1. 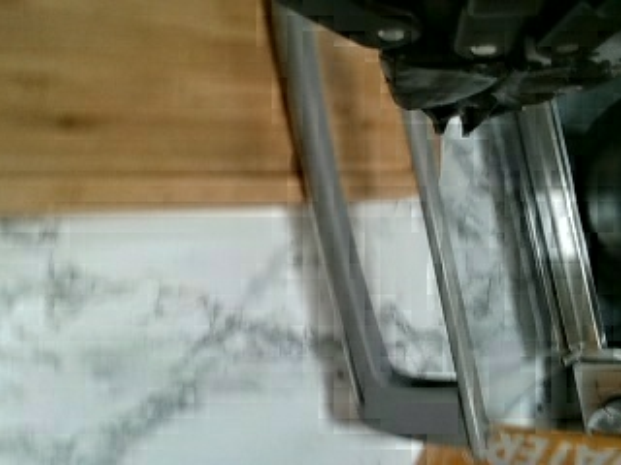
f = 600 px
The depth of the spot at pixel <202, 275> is 288 mm.
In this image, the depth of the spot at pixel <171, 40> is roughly 274 mm.
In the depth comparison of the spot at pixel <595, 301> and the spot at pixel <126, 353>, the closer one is the spot at pixel <126, 353>.
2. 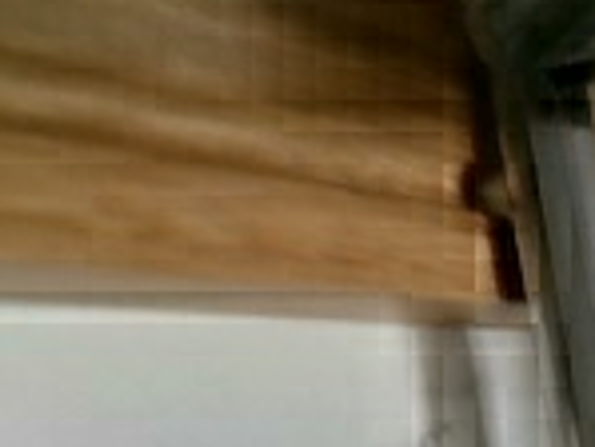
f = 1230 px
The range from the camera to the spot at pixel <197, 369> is 174 mm.
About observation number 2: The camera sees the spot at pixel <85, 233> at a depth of 141 mm.
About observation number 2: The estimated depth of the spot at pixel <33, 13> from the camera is 143 mm.
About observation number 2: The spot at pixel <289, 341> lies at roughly 187 mm from the camera.
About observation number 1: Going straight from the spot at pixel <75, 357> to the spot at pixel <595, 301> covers 315 mm.
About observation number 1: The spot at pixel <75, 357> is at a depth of 252 mm.
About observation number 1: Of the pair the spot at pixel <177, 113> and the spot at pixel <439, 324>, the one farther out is the spot at pixel <439, 324>.
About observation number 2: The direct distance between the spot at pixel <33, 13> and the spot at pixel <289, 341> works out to 67 mm.
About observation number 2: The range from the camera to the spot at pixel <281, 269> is 162 mm.
